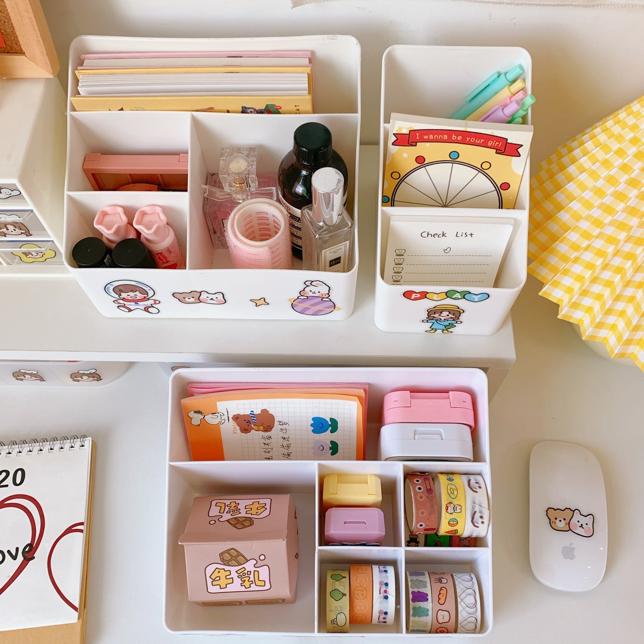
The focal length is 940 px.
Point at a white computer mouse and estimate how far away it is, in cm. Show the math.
Location: (567, 516)
Opposite edges: (561, 443), (572, 591)
Size in pixels = sqrt((572 - 561)**2 + (591 - 443)**2) = 148 px
True size ~ 11.0 cm
Distance from the camera = focal length * true size / size in pixels = 940 * 11.0 / 148 = 69.9 cm
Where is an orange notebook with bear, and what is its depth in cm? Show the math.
Location: (277, 425)
Opposite edges: (186, 426), (365, 423)
Size in pixels = sqrt((365 - 186)**2 + (426 - 423)**2) = 179 px
True size ~ 13.0 cm
Distance from the camera = focal length * true size / size in pixels = 940 * 13.0 / 179 = 68.3 cm
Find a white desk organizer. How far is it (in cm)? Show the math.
Location: (313, 511)
Opposite edges: (166, 547), (488, 460)
Size in pixels = sqrt((488 - 166)**2 + (547 - 460)**2) = 334 px
True size ~ 23.8 cm
Distance from the camera = focal length * true size / size in pixels = 940 * 23.8 / 334 = 67.0 cm
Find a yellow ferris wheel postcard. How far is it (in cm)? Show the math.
Location: (453, 162)
Opposite edges: (385, 165), (525, 161)
Size in pixels = sqrt((525 - 385)**2 + (165 - 161)**2) = 140 px
True size ~ 9.3 cm
Distance from the camera = focal length * true size / size in pixels = 940 * 9.3 / 140 = 62.4 cm
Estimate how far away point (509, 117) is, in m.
0.627
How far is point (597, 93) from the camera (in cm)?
69.5
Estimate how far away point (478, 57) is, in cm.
64.4
